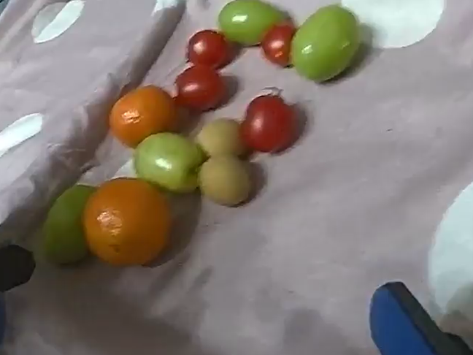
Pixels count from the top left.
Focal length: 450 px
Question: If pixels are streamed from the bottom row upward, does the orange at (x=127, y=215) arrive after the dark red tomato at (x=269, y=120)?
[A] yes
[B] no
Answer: B

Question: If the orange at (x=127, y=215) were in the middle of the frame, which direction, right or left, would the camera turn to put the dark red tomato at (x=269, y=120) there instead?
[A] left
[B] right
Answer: B

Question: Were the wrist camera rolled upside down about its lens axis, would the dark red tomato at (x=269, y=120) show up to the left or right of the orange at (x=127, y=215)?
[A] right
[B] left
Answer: B

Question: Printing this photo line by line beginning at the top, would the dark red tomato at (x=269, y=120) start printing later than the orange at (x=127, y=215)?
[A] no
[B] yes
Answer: A

